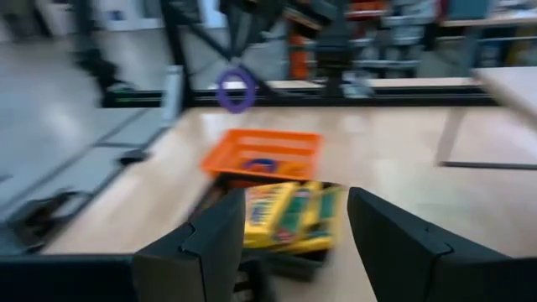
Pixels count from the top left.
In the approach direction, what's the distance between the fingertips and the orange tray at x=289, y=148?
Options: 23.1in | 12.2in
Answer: 12.2in
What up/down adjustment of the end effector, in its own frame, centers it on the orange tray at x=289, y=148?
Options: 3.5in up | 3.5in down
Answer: 3.5in down
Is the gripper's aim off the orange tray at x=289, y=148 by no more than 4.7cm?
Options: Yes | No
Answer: No
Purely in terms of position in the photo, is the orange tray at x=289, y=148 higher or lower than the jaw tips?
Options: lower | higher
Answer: higher
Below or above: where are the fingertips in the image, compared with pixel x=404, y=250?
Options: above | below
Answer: above
